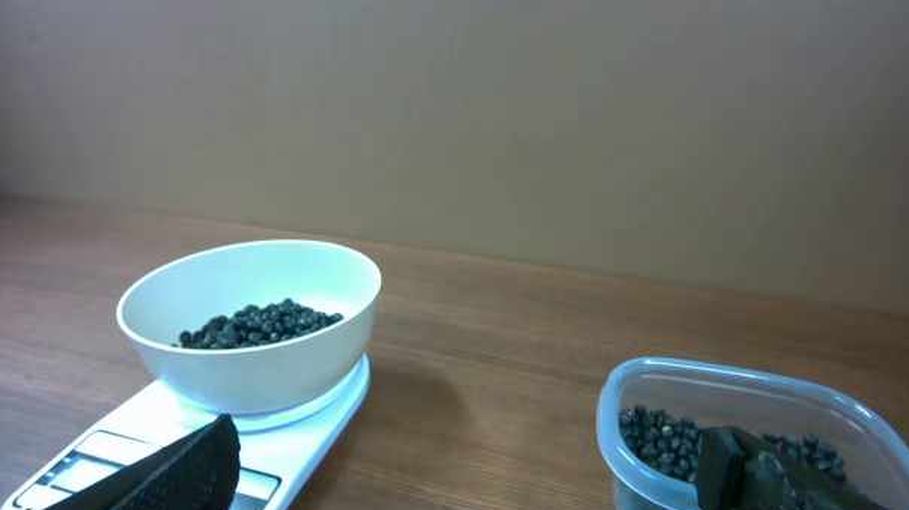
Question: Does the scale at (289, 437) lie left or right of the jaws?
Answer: Left.

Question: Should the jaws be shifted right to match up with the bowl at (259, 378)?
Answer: No.

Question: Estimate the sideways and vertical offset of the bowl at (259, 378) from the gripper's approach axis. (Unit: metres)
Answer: 0.126 metres left and 0.103 metres down.

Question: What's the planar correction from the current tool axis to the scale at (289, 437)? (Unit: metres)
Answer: 0.123 metres left and 0.160 metres down.

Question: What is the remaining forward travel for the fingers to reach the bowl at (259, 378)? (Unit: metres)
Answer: 0.157 metres.

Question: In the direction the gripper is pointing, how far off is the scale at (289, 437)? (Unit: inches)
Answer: 6.7 inches.

